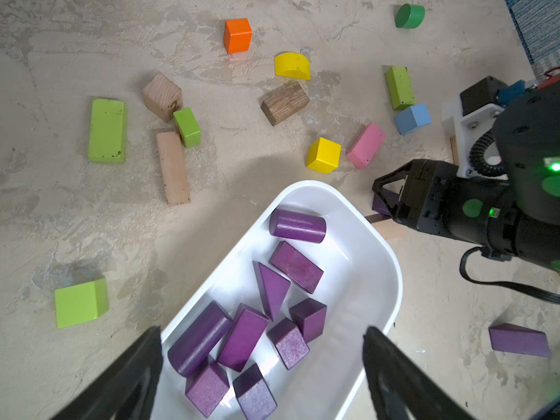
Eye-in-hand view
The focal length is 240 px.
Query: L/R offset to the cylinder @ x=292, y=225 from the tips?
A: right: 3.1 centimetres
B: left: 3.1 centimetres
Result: A
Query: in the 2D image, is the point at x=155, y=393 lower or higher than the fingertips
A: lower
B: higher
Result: A
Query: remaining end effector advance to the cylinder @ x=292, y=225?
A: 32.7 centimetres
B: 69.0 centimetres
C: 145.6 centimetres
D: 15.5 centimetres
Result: D
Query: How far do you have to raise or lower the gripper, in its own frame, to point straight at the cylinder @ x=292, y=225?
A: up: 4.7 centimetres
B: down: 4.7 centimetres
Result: B
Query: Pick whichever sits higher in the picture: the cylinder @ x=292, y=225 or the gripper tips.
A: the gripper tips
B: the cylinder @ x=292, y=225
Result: B
